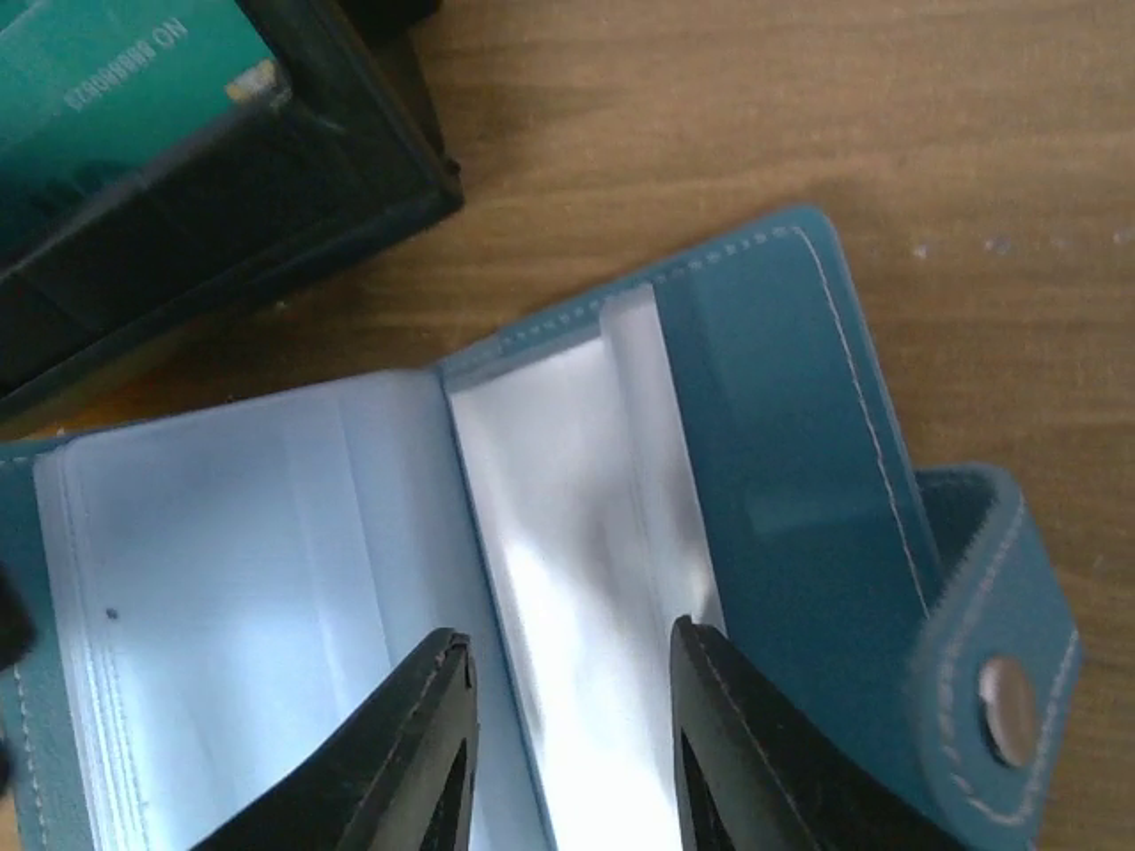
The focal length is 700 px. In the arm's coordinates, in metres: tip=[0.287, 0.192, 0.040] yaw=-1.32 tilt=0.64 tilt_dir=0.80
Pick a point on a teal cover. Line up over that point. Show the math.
Teal cover: at (112, 84)
Spot straight below the gripper: (621, 633)
Offset right in the picture ≈ -0.077 m
Offset up in the picture ≈ 0.093 m
Picture right, in the arm's axes = (cos(yaw), sin(yaw)) = (cos(-1.32), sin(-1.32)) = (0.248, -0.969)
Picture up, in the arm's axes = (-sin(yaw), cos(yaw)) = (0.969, 0.248)
Move = offset right × picture right + offset up × picture up = -0.077 × (0.248, -0.969) + 0.093 × (0.969, 0.248) = (0.071, 0.098) m
New position = tip + move = (0.287, 0.192) + (0.071, 0.098) = (0.358, 0.290) m
Length of the move = √(0.071² + 0.098²) = 0.121 m
Lined up before the move (within 0.02 m)? 0.121 ≥ 0.02, so no
